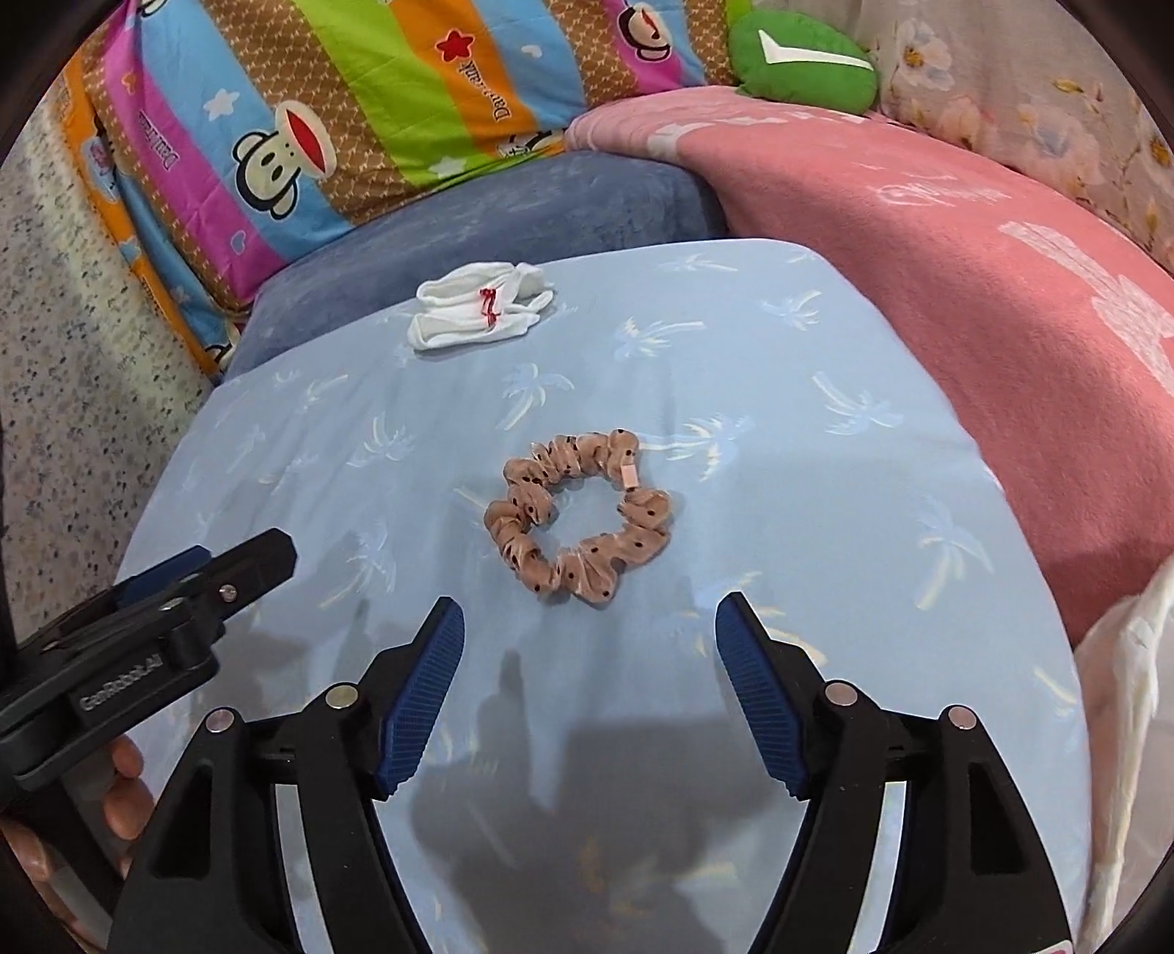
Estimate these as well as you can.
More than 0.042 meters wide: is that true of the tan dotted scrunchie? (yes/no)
yes

